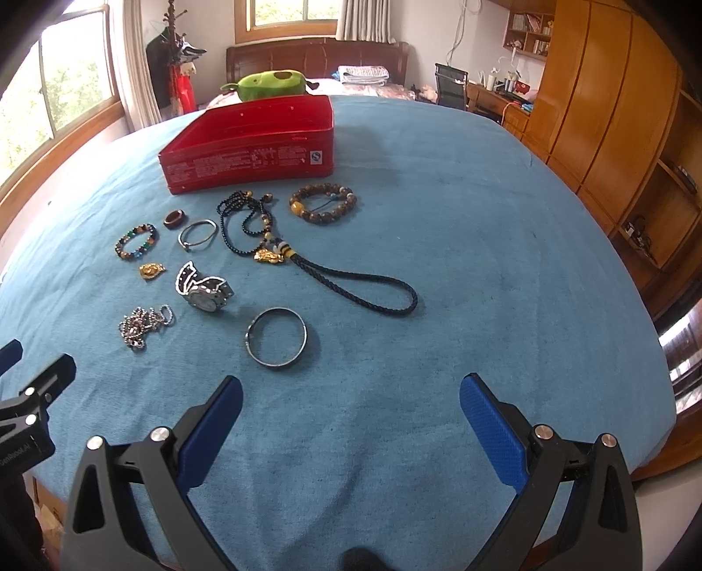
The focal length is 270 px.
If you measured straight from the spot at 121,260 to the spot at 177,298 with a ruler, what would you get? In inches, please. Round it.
Straight line: 5 inches.
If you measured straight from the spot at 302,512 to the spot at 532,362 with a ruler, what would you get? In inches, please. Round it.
Straight line: 9 inches.
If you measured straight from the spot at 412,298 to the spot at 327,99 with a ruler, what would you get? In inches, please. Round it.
Straight line: 17 inches.
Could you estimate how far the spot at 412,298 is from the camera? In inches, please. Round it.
Around 9 inches.
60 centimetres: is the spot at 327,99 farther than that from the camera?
no
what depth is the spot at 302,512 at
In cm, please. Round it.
It's about 13 centimetres away.
